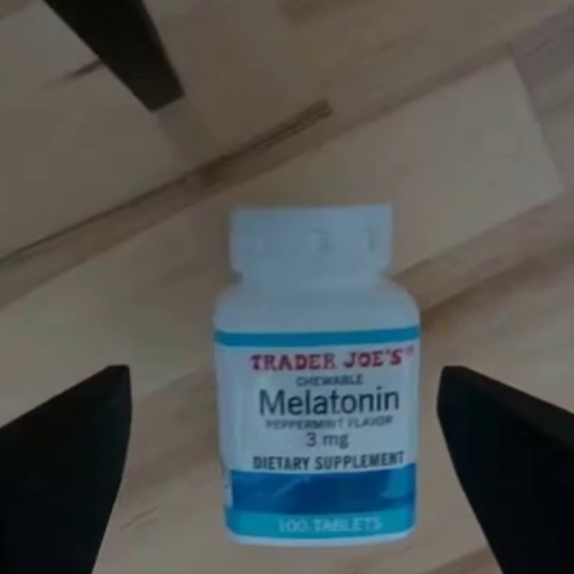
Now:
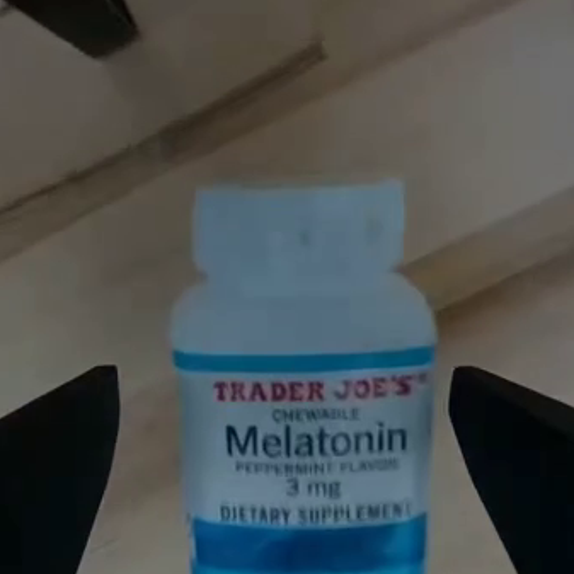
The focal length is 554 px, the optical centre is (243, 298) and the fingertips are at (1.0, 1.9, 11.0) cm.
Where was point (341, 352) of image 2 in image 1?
[347, 331]
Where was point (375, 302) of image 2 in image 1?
[373, 294]
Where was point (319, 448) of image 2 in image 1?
[332, 407]
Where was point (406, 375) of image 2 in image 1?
[397, 348]
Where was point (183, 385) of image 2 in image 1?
[225, 359]
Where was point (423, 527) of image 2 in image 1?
[413, 474]
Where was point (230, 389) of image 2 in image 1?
[264, 360]
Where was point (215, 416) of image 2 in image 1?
[251, 382]
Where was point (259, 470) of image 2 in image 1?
[285, 426]
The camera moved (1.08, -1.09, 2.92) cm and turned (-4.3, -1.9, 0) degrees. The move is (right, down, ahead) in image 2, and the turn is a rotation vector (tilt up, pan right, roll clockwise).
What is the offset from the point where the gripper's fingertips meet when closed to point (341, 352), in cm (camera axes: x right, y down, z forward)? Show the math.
Same point in image 1: (347, 331)
Lens distortion: small
Without the rotation = (347, 331) rotated by (4.3, 1.9, 0) degrees = (366, 289)
Shift in y = 289 - 352 = -63 px
Pixels from centre = 289 - 298 = -9 px
Depth = (focal length × move down - pixels from centre × move ahead) / shift = (554 × (-1.09) - (-9) × 2.92) / (-63) = (-603.86 - (-26.28)) / (-63) = -577.58 / (-63) = 9.2 cm
Right of the camera = (x - centre x) × depth / focal length = (341 - 243) × 9.2 / 554 = 1.6 cm
Down from the camera = (y - centre y) × depth / focal length = (352 - 298) × 9.2 / 554 = 0.9 cm
Offset = (right, down, depth) - fingertips = (1.6, 0.9, 9.2) - (1.0, 1.9, 11.0) = (0.6, -1.0, -1.8) cm
Would closing now pinch that exact spot? maybe
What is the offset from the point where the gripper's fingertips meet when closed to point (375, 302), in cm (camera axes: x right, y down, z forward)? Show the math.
Same point in image 1: (373, 294)
Lens distortion: small
Without the rotation = (373, 294) rotated by (4.3, 1.9, 0) degrees = (393, 252)
Shift in y = 252 - 302 = -50 px
Pixels from centre = 252 - 298 = -46 px
Depth = (focal length × move down - pixels from centre × move ahead) / shift = (554 × (-1.09) - (-46) × 2.92) / (-50) = (-603.86 - (-134.32)) / (-50) = -469.54 / (-50) = 9.4 cm
Right of the camera = (x - centre x) × depth / focal length = (375 - 243) × 9.4 / 554 = 2.2 cm
Down from the camera = (y - centre y) × depth / focal length = (302 - 298) × 9.4 / 554 = 0.1 cm
Offset = (right, down, depth) - fingertips = (2.2, 0.1, 9.4) - (1.0, 1.9, 11.0) = (1.2, -1.8, -1.6) cm
Would closing now pinch that exact spot? no
